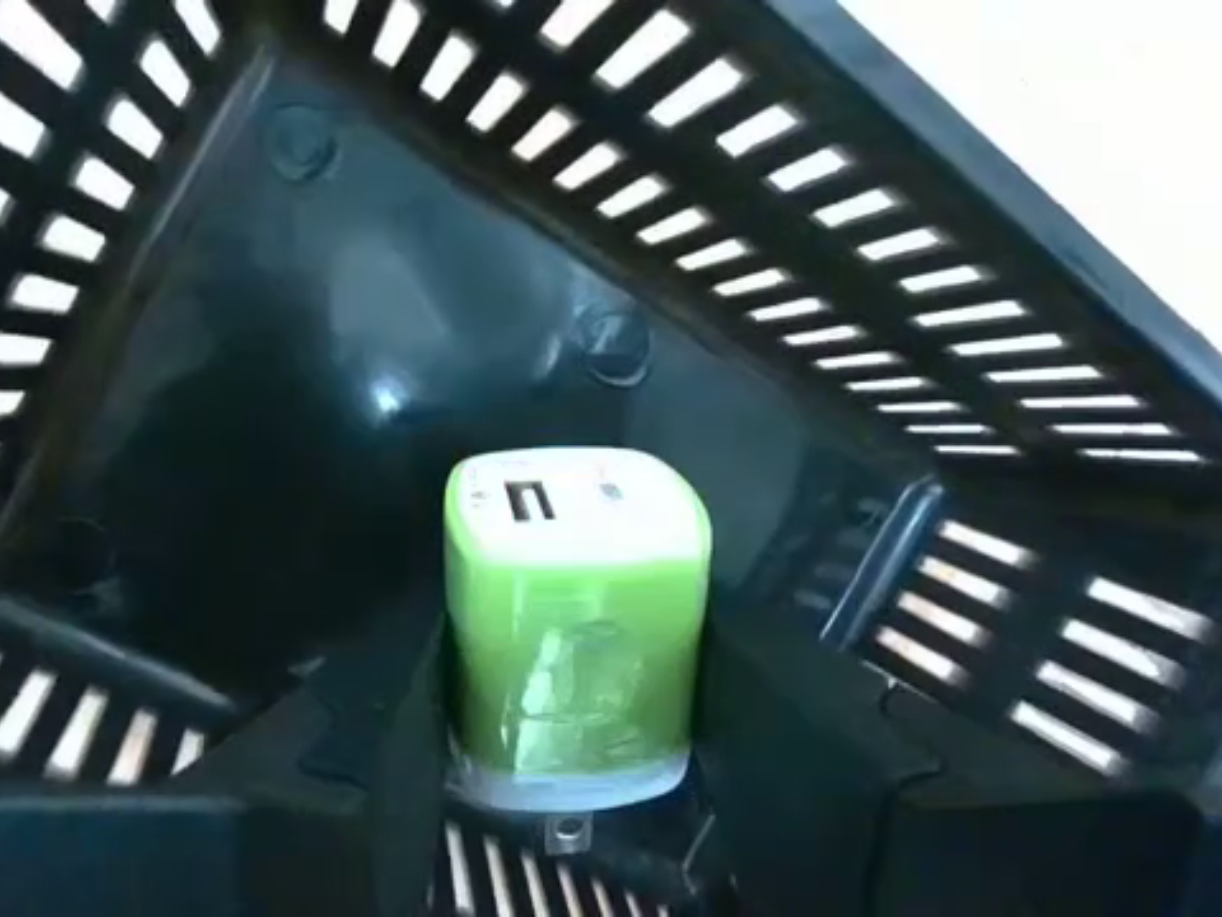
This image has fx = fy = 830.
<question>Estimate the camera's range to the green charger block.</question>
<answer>8.4 centimeters</answer>
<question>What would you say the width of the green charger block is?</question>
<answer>2.6 centimeters</answer>
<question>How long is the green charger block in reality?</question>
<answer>4.1 centimeters</answer>
